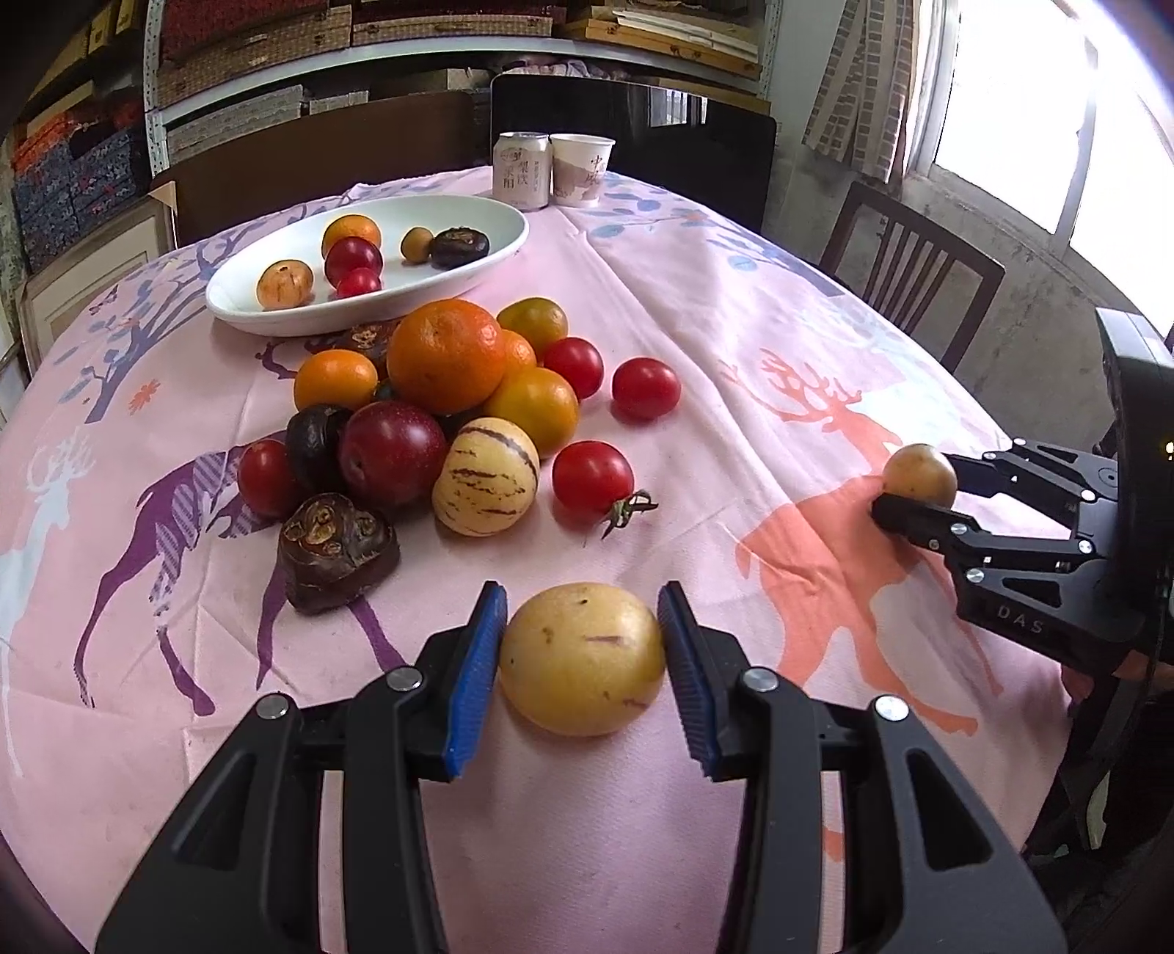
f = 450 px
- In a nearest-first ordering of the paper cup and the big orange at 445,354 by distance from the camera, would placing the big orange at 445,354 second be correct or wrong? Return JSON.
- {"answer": "wrong"}
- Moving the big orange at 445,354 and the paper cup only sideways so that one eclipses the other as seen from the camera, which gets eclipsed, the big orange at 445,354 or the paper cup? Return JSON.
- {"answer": "the paper cup"}
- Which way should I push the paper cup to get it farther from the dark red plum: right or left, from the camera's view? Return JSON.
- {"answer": "right"}
